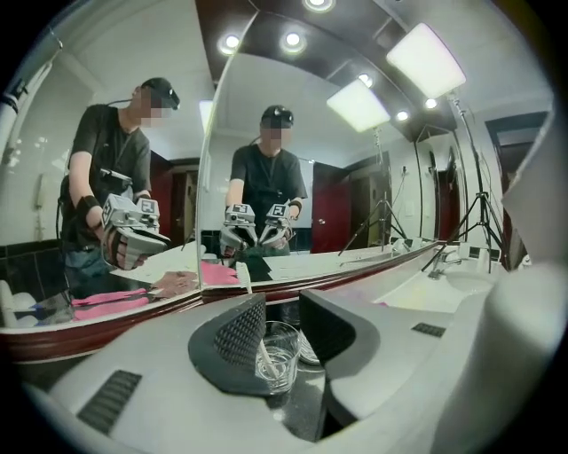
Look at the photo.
<question>quick check: the surface at (310, 214) or the surface at (287, 193) closer to cam?</question>
<answer>Pretty sure it's the surface at (287, 193).</answer>
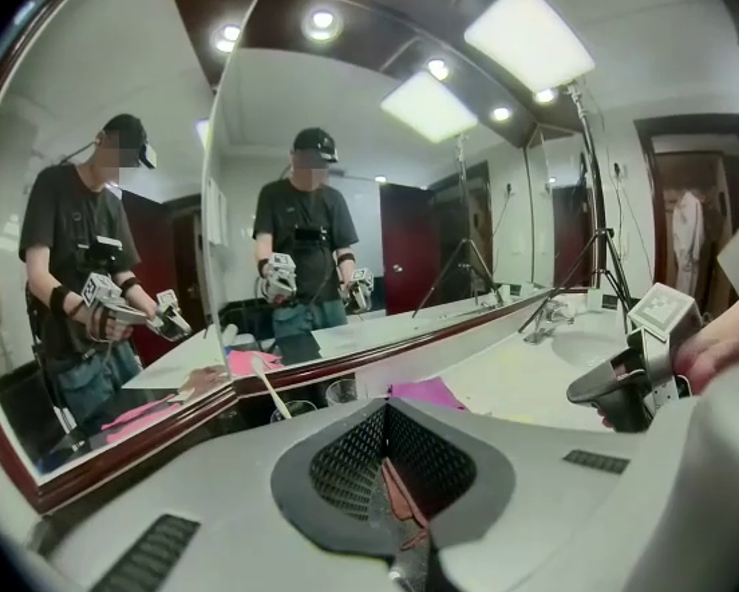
<question>quick check: the surface at (457, 355) or the surface at (313, 427) closer to cam?</question>
<answer>Pretty sure it's the surface at (313, 427).</answer>
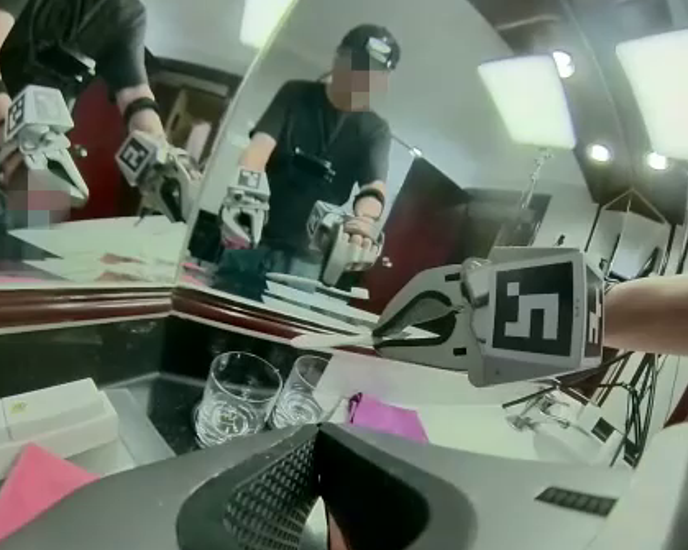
<question>quick check: the surface at (516, 133) or the surface at (477, 460) closer to cam?</question>
<answer>Pretty sure it's the surface at (477, 460).</answer>
